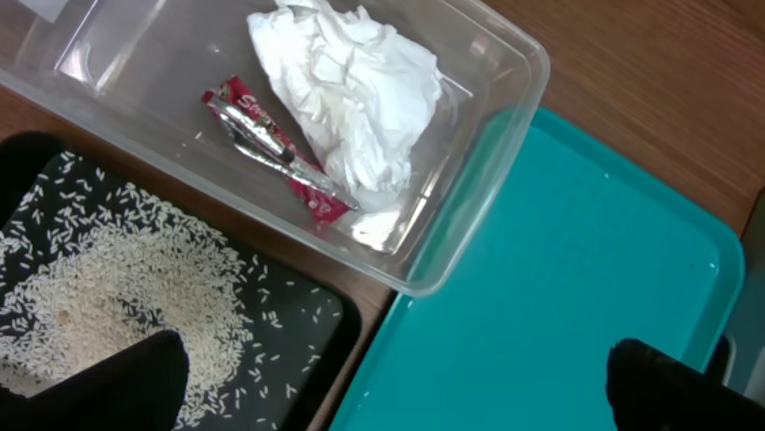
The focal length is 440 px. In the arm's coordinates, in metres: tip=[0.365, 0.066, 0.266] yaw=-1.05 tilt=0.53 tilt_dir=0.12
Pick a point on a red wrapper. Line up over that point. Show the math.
Red wrapper: pixel (326, 207)
Spot straight below the gripper: (333, 262)
Gap right in the picture ≈ 0.000 m
Gap up in the picture ≈ 0.034 m
Picture right, in the arm's axes = (cos(yaw), sin(yaw)) = (cos(-1.05), sin(-1.05)) = (0.498, -0.867)
Picture up, in the arm's axes = (-sin(yaw), cos(yaw)) = (0.867, 0.498)
Move = gap right · picture right + gap up · picture up = 0.000 · (0.498, -0.867) + 0.034 · (0.867, 0.498) = (0.029, 0.017) m
New position = tip + move = (0.365, 0.066) + (0.029, 0.017) = (0.394, 0.083) m
Length of the move = √(0.029² + 0.017²) = 0.034 m
Lined up before the move (within 0.02 m)? 0.034 ≥ 0.02, so no
